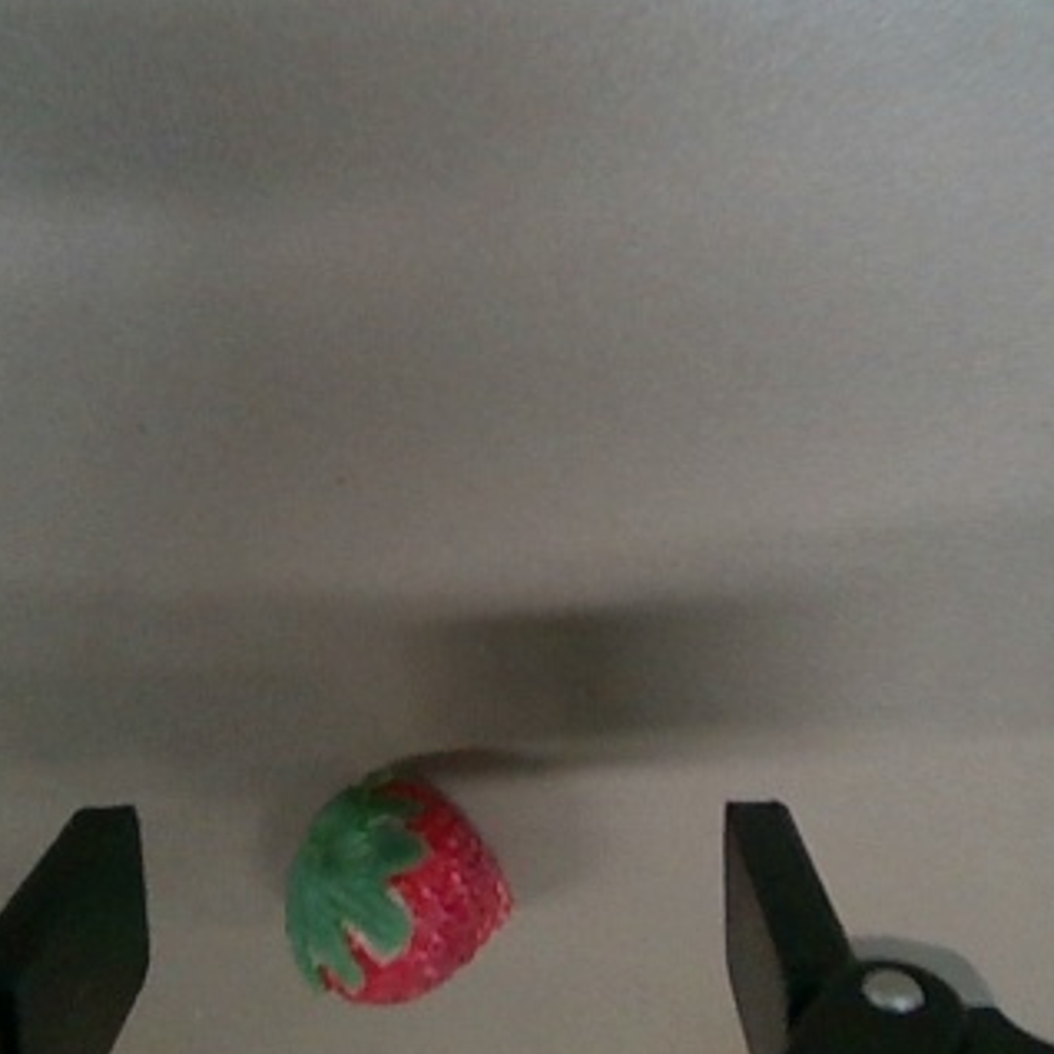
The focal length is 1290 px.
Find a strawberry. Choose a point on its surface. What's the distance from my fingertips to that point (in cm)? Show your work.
Where the fingertips would meet: at (434, 853), depth: about 16.4 cm
Strawberry: at (396, 886), depth: about 18.4 cm
Forward = object depth - fingertip depth = 18.4 - 16.4 = 2.0 cm
Right of the fingertips: about -0.7 cm
Down from the fingertips: about 1.2 cm
Straight-line distance = sqrt(forward^2 + right^2 + down^2) = sqrt(2.0^2 + (-0.7)^2 + 1.2^2) = 2.4 cm
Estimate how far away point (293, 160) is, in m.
0.17
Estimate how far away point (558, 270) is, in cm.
17.1
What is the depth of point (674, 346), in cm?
17.5
